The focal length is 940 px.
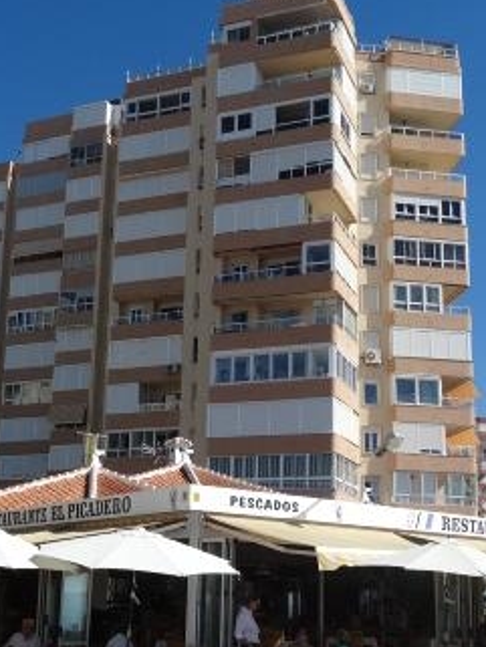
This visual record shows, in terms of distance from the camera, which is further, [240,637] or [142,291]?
[142,291]

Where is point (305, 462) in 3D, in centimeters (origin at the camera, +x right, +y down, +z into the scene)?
(276, 613, 4127)

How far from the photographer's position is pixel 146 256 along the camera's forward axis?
5118 cm

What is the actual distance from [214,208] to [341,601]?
27.9m

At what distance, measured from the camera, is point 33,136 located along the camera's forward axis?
2453 inches

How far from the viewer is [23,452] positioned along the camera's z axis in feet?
185

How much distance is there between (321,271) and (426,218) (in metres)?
8.88

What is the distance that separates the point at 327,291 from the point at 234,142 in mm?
9867

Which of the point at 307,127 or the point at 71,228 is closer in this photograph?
the point at 307,127

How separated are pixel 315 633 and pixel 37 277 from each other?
40.8 metres

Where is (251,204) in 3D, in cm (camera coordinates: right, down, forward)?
(41, -590, 4788)

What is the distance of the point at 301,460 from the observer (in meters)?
41.4

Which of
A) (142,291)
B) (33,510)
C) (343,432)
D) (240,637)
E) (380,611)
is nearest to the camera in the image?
(240,637)

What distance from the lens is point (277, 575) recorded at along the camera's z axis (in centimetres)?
2292

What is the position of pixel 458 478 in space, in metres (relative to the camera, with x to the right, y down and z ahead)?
(10.64, 7.65, 46.02)

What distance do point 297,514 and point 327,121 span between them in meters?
34.0

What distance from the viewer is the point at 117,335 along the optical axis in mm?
50732

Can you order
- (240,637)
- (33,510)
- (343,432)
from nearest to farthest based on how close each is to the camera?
(240,637) < (33,510) < (343,432)

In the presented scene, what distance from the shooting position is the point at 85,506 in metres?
17.7

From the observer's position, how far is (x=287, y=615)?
23.3 metres

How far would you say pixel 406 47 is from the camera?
2144 inches

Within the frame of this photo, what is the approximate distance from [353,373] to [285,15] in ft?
65.6

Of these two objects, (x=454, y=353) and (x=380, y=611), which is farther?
(x=454, y=353)
